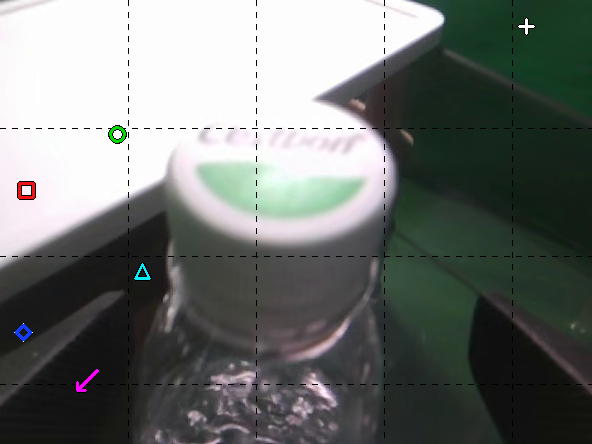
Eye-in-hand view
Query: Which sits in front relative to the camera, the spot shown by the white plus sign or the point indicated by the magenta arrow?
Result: I'd say the point indicated by the magenta arrow.
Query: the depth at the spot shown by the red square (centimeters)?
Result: Estimated at 18.3 centimeters.
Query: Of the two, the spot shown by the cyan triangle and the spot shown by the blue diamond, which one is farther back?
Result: The spot shown by the cyan triangle is more distant.
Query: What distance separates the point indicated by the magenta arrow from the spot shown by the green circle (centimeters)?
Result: Around 14.7 centimeters, point to point.
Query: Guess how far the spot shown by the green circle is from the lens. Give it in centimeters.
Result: The spot shown by the green circle sits about 21.5 centimeters away.
